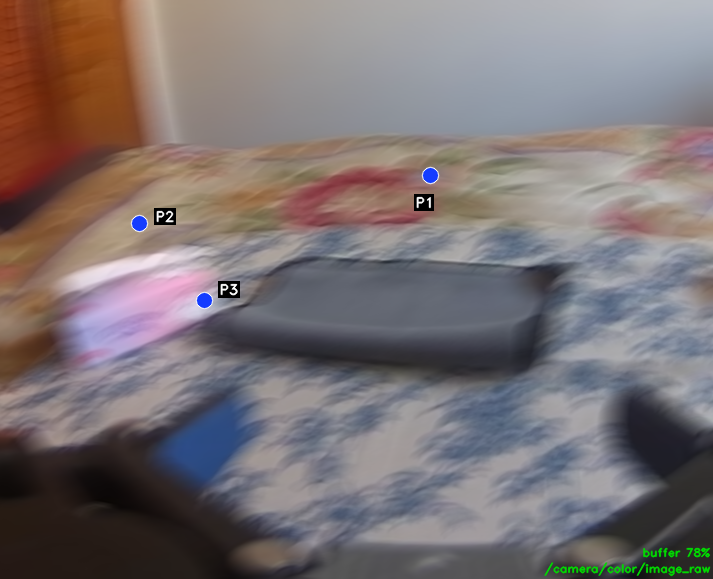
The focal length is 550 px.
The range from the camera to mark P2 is 35.6 in.
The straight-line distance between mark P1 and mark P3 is 20.8 in.
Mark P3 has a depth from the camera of 21.7 in.
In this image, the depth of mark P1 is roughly 37.2 in.
